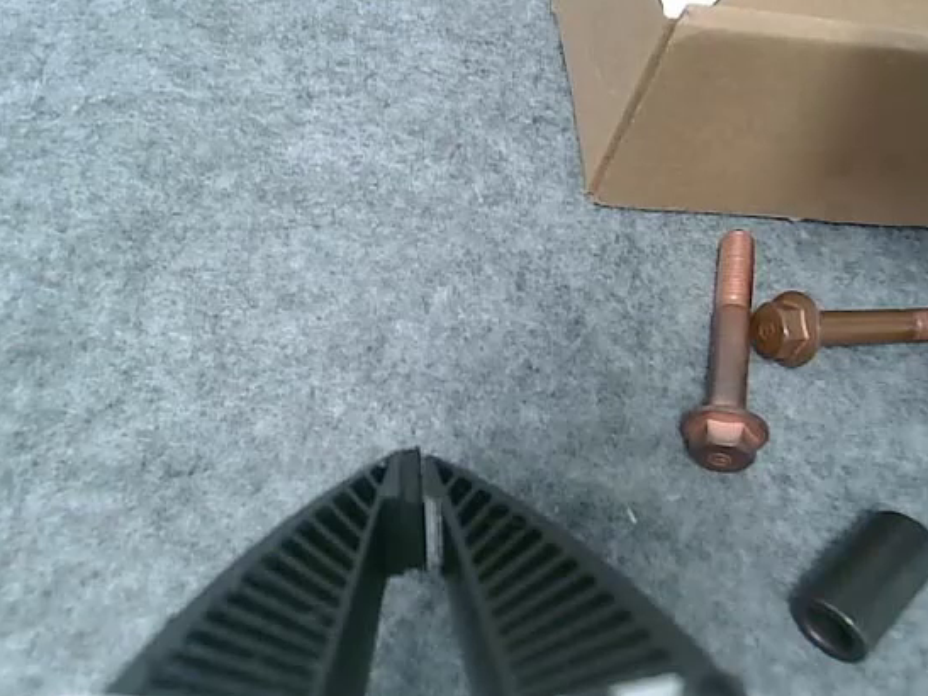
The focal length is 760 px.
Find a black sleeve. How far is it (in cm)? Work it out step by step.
Location: (866, 584)
Opposite edges: (813, 642), (915, 519)
Span in the image = √((915 - 813)² + (642 - 519)²) = 160 px
Physical span ≈ 3.8 cm
Depth = focal length × physical span / span in the image = 760 × 3.8 / 160 = 18.1 cm
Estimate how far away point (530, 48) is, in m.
0.26
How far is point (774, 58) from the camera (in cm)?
18.3
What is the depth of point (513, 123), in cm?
24.1
